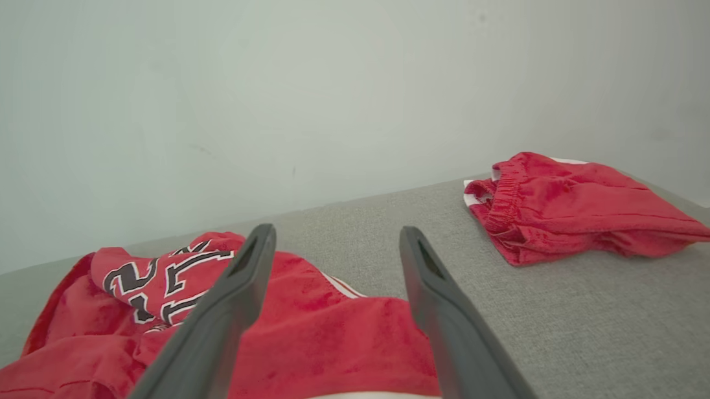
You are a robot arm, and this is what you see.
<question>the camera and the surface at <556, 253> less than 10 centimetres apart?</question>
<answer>No.</answer>
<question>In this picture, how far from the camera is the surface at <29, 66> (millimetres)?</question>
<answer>499 millimetres.</answer>
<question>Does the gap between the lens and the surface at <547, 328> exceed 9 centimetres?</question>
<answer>Yes.</answer>
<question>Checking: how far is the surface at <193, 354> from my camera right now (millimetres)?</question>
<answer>63 millimetres.</answer>
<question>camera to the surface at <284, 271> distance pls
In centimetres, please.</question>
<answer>23.4 centimetres.</answer>
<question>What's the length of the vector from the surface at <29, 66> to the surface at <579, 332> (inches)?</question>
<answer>32.5 inches.</answer>
